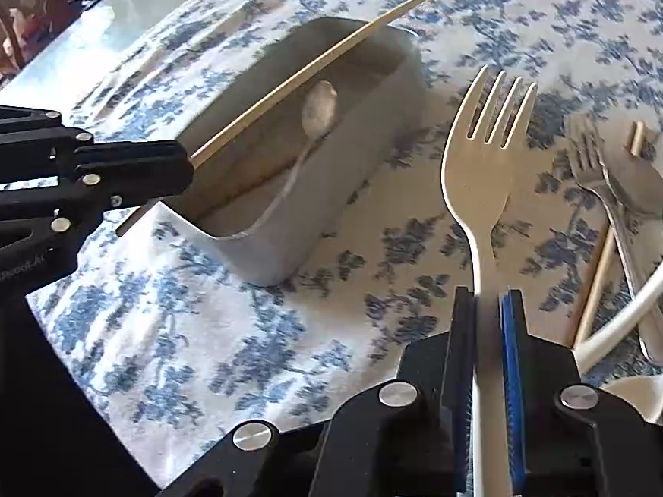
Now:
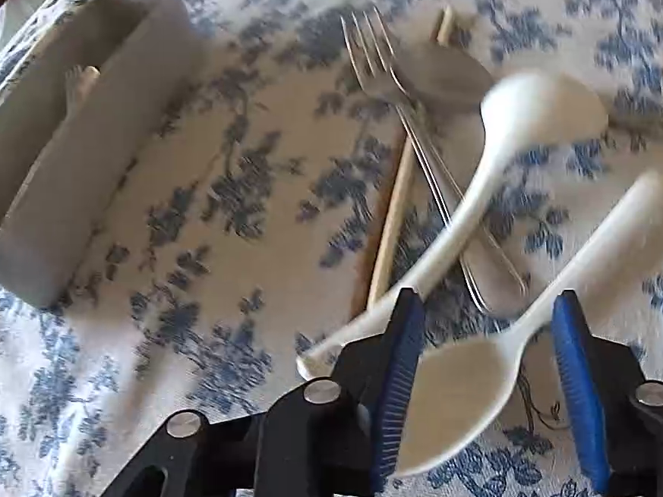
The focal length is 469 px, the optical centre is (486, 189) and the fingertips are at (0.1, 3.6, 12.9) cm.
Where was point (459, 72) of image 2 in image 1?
[648, 183]
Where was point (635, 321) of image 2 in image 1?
out of view
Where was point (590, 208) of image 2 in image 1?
out of view
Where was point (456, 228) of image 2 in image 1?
[640, 303]
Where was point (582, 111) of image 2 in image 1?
out of view
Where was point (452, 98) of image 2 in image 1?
[643, 204]
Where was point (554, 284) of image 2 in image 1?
out of view
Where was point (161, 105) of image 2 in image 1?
[391, 138]
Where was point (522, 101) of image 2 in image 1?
out of view
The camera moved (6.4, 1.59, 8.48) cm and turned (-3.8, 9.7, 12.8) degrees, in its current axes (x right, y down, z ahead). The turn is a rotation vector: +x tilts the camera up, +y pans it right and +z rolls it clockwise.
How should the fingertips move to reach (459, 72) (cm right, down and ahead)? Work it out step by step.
Match in image 1: (648, 183)
Lens distortion: too large to triangulate
Estimated depth ≈ 22.5 cm
Right of the camera ≈ -1.3 cm
Down from the camera ≈ -5.8 cm
From the fingertips = (right, down, depth) − fingertips = (-1.3, -5.8, 22.5) − (0.1, 3.6, 12.9) = (-1.4, -9.4, 9.6) cm
If I closed now, would that point be between the fingertips? no
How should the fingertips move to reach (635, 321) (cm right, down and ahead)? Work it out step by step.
Match in image 1: out of view, so can't triangulate
Estimated depth ≈ 15.7 cm
Right of the camera ≈ 5.3 cm
Down from the camera ≈ 4.7 cm
From the fingertips = (right, down, depth) − fingertips = (5.3, 4.7, 15.7) − (0.1, 3.6, 12.9) = (5.2, 1.1, 2.8) cm
If I closed now, would that point be between the fingertips? no
